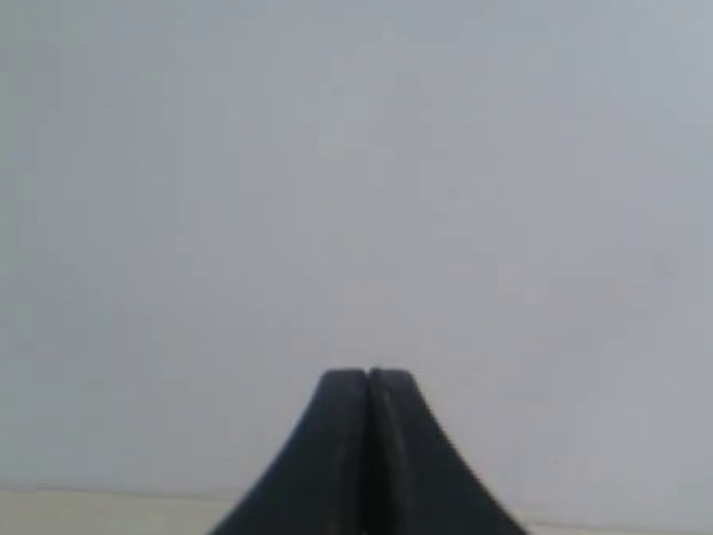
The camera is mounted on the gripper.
camera to the plain pale wall seen at (x=370, y=106) distance pls
Answer in inches.
24.7 inches.
Checking: how far is pixel (x=299, y=121) from my camera right now (inches)?
24.8 inches.
Next, the distance between pixel (x=24, y=383) and the plain pale wall seen at (x=370, y=106). Answer in inches.
14.6 inches.
Could you tell me how far apart pixel (x=477, y=39) and pixel (x=92, y=193) really are (inches)?
13.1 inches.
Can you tell how far pixel (x=24, y=383) is from the camera (inches)?
26.8 inches.
